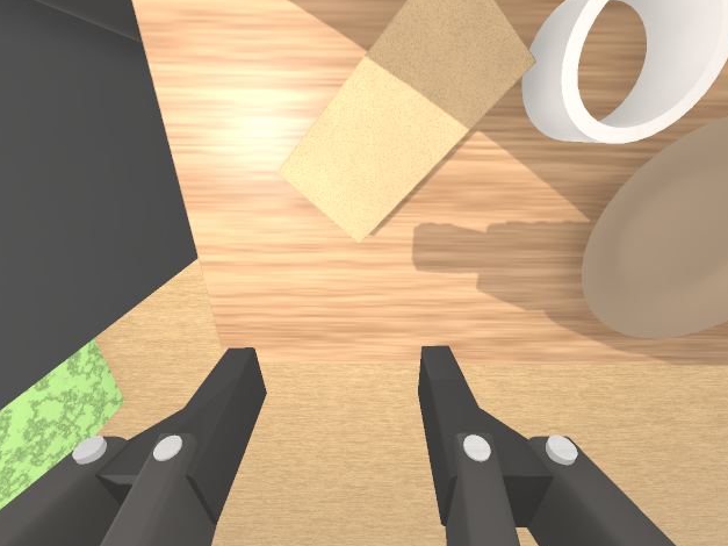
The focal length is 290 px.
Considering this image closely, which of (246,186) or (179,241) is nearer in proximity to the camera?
(246,186)

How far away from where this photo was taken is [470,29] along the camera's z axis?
0.177 m

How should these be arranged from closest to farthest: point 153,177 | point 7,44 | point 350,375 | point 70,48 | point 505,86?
point 505,86 < point 7,44 < point 70,48 < point 153,177 < point 350,375

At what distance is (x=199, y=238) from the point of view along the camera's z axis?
0.266 m

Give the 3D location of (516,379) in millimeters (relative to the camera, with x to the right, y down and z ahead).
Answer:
(788, 553, 1522)

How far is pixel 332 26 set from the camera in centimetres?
20.1

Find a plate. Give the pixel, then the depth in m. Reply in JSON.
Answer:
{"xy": [669, 241], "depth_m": 0.263}

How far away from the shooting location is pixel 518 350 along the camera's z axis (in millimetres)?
321

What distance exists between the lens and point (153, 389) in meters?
1.550

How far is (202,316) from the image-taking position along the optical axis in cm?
135.1

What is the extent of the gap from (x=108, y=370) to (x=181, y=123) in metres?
1.801

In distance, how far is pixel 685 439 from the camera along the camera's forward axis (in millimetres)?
1733

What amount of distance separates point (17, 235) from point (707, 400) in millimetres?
2666

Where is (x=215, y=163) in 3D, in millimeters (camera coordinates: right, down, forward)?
(-120, -88, 238)

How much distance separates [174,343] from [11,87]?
1361 mm

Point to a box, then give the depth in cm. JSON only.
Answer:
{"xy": [406, 107], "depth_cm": 19.4}

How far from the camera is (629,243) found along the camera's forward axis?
0.866 ft

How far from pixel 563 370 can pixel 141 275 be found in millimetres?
1781
